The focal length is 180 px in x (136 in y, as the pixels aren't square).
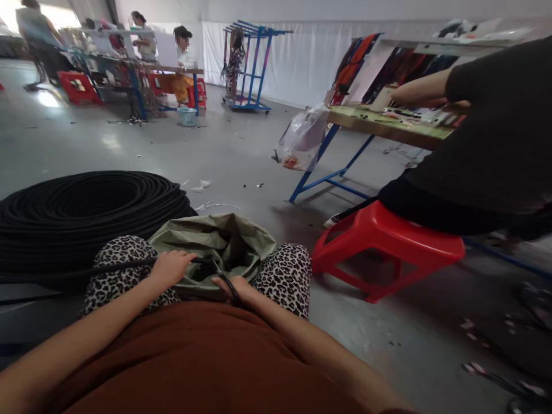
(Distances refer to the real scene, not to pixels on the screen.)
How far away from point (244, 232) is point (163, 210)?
1.262 ft

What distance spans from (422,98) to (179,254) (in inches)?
36.80

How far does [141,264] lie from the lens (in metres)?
0.41

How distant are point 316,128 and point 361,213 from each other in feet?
1.92

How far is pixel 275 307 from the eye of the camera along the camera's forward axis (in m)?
0.37

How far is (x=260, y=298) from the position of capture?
1.266 feet

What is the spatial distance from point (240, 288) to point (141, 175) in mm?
864

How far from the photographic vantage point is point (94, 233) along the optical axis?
56.2cm

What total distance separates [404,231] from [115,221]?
1.08m

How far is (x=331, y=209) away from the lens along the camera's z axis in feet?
4.92

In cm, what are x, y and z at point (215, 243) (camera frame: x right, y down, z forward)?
(-27.6, 22.2, 79.4)

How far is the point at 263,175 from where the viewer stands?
1.75 meters

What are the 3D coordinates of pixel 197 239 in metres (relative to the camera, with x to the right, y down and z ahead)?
(-0.323, 0.176, 0.697)

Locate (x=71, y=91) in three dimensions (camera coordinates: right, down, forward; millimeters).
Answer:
(-2906, -2202, 2097)

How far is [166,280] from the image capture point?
346 mm

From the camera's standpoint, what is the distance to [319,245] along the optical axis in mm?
1015

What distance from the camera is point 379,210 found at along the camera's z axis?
2.596 feet

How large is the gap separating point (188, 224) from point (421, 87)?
97.8 centimetres
